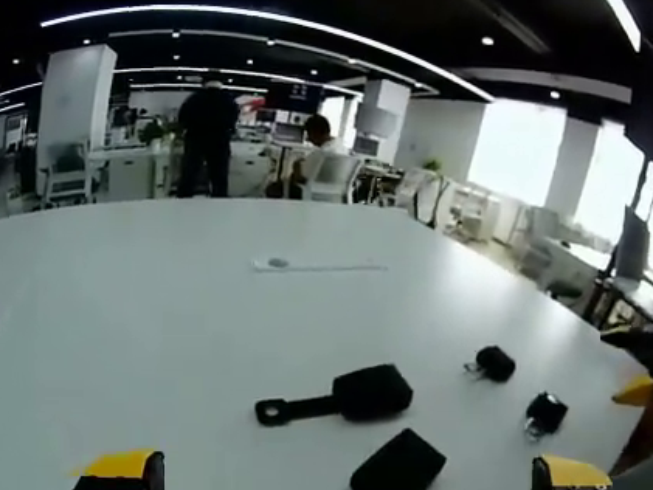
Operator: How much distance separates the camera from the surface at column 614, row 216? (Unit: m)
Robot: 3.117 meters
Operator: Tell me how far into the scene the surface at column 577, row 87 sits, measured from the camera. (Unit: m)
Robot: 3.181 meters
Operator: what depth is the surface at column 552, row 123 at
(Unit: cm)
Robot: 393.9 centimeters
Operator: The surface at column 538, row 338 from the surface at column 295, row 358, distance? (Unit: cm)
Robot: 46.4 centimeters
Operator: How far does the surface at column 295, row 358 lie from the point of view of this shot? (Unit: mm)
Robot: 368 millimeters
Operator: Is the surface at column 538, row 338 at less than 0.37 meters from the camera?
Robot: no
